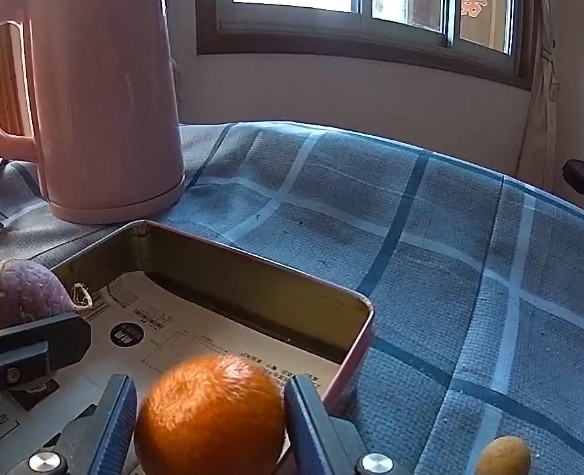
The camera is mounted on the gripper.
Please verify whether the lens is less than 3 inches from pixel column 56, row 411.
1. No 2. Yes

1

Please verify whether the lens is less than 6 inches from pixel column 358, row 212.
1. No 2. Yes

1

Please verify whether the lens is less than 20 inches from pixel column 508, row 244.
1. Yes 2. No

1

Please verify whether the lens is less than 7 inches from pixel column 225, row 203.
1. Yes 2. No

2

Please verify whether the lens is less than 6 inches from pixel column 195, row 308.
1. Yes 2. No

2

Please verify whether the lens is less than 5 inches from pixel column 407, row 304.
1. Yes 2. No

2

